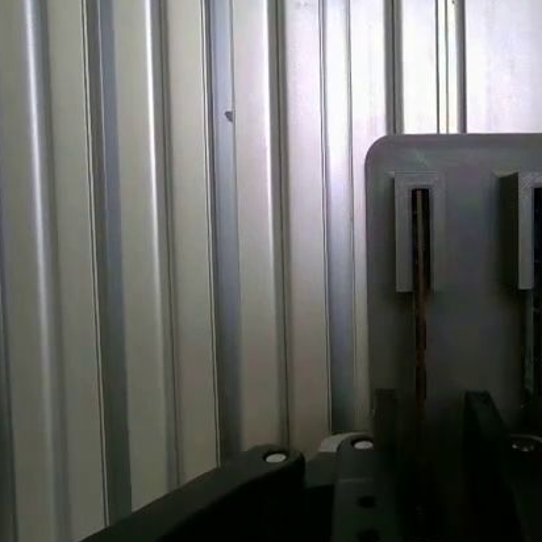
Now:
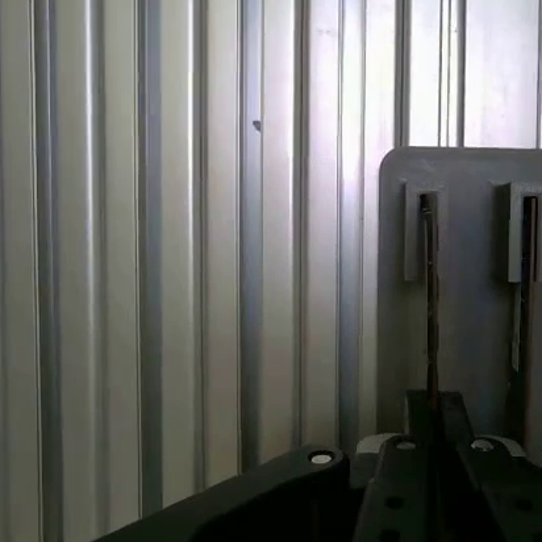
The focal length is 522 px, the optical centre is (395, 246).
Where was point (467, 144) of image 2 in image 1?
[470, 127]
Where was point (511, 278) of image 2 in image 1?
[521, 284]
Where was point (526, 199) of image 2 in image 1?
[537, 191]
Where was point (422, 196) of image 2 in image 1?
[414, 191]
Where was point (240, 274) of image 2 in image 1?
[213, 284]
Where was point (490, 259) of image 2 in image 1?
[497, 261]
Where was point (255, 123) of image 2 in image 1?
[227, 113]
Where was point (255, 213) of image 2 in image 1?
[229, 215]
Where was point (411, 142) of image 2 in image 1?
[405, 127]
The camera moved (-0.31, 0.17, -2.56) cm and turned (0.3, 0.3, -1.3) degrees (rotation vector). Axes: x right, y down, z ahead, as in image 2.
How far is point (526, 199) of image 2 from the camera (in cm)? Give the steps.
In image 1: (537, 191)
Lens distortion: small
Corrected for the turn = (537, 191) rotated by (-0.3, -0.3, 1.3) degrees = (535, 197)
Shift in x = 535 - 526 = 9 px, too small to triangulate
Depth ≈ 18.0 cm
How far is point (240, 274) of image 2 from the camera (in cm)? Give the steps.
In image 1: (213, 284)
Lens distortion: small
Corrected for the turn = (213, 284) rotated by (-0.3, -0.3, 1.3) degrees = (209, 283)
Shift in x = 209 - 240 = -31 px
Pixels from centre = 209 - 395 = -186 px
Depth = (focal length × move right - pixels from centre × move ahead) / shift = (522 × (-0.31) - (-186) × (-2.56)) / (-31) = (-161.82 - 476.16) / (-31) = -637.98 / (-31) = 20.6 cm
